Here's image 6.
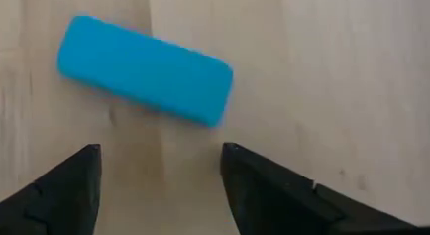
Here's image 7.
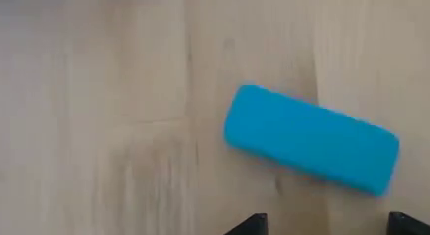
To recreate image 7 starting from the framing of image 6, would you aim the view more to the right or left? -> Left
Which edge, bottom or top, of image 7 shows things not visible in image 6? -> Top
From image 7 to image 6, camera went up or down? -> Down
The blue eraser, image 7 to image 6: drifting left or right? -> Left
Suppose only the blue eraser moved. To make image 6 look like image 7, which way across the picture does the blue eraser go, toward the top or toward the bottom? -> Toward the bottom
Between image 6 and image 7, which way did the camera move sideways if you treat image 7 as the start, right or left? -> Right
